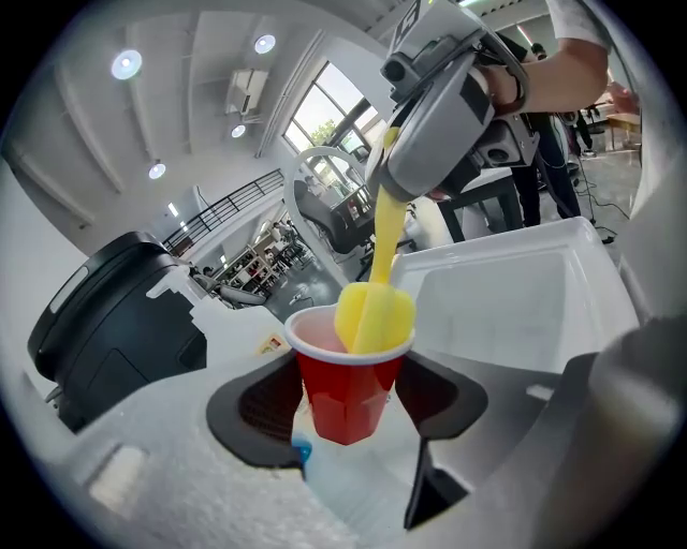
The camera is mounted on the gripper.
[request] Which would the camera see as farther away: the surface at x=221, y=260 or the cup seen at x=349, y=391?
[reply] The surface at x=221, y=260
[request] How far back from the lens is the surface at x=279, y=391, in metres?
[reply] Roughly 0.069 m
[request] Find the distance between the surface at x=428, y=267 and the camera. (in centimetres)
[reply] Roughly 38.3 cm
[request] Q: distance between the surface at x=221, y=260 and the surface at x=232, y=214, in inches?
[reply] Roughly 60.8 in
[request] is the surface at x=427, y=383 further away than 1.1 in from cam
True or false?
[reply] True
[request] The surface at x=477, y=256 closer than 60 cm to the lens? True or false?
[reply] True
